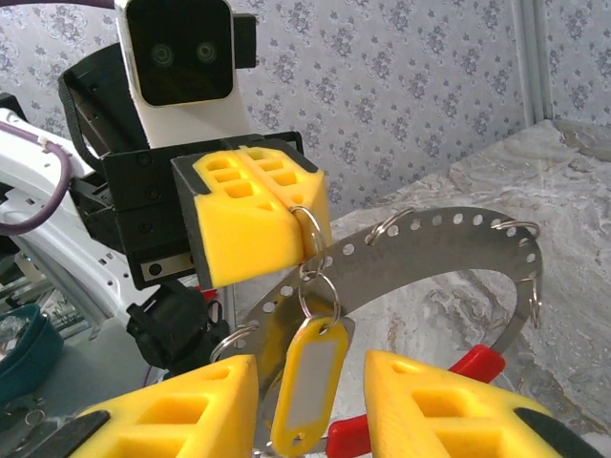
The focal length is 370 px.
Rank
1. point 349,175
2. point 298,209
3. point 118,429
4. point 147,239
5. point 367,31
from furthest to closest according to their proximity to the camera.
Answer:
point 349,175 → point 367,31 → point 147,239 → point 298,209 → point 118,429

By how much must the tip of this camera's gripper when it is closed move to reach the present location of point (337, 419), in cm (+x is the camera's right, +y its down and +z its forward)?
(3.1, 16.1, 28.9)

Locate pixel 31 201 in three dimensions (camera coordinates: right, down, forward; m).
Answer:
(-0.290, -0.029, 0.389)

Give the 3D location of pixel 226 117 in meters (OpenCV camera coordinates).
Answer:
(-0.039, -0.055, 0.184)

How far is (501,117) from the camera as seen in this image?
0.795m

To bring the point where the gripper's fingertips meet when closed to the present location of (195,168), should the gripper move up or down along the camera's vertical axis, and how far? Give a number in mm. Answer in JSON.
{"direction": "up", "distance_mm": 59}

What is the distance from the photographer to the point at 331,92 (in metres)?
0.699

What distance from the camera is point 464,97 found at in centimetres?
76.0

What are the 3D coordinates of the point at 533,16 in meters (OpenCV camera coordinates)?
(0.428, -0.403, 0.698)

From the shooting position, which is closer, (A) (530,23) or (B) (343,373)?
(B) (343,373)

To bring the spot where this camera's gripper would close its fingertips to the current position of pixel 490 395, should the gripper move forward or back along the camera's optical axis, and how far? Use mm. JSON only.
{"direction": "back", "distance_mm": 26}

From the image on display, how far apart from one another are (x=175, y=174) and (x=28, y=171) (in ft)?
0.852

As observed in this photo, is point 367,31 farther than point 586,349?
Yes

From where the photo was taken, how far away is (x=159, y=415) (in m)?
0.070

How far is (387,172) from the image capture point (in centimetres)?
78.9

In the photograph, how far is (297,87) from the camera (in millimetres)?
683

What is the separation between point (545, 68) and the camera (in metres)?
0.736

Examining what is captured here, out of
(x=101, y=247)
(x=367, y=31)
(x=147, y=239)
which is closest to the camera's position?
(x=147, y=239)

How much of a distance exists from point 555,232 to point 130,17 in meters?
0.526

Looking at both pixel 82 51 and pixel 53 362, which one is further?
pixel 53 362

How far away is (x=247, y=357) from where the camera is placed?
8.8 centimetres

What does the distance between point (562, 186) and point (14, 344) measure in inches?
37.05

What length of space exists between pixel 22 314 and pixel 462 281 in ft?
2.573

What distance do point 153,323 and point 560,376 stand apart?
0.407 metres

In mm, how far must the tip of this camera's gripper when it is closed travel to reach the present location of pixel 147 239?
113

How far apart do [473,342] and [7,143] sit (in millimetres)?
496

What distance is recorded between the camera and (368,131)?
745 millimetres
